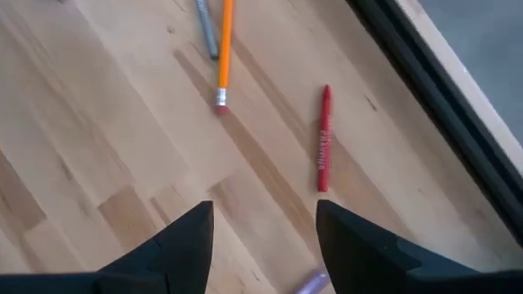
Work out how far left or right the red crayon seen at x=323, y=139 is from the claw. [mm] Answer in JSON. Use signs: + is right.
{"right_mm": 57}
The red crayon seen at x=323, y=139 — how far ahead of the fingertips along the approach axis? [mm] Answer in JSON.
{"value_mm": 136}
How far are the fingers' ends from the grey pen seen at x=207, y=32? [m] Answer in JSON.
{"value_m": 0.190}
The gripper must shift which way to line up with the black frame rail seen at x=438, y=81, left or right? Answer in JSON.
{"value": "right"}
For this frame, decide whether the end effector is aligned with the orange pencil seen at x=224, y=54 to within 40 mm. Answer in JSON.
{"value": false}
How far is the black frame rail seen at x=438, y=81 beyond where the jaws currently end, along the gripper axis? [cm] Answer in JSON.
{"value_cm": 13.6}
